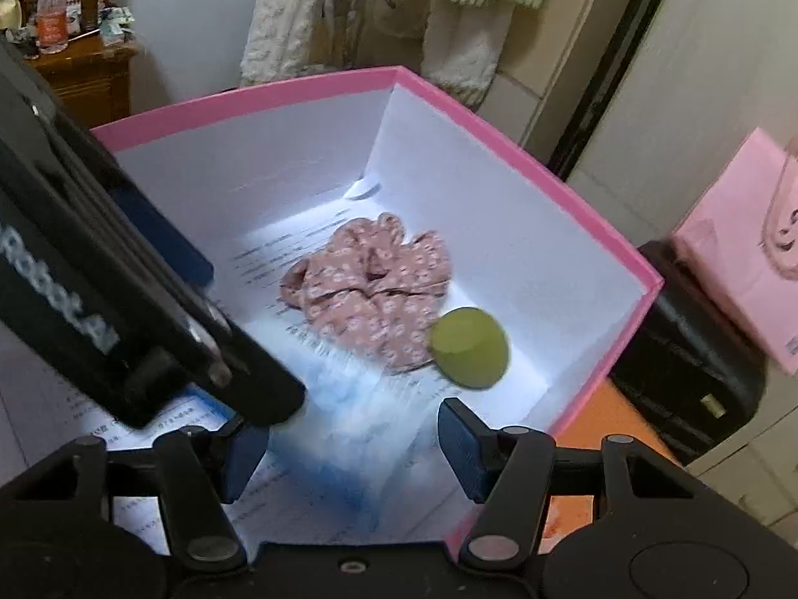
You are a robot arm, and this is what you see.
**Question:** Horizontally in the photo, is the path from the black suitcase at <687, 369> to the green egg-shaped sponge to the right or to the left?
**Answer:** left

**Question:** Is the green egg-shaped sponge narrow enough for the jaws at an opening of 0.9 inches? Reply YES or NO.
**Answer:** NO

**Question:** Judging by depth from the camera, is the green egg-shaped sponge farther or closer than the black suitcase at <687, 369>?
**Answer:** closer

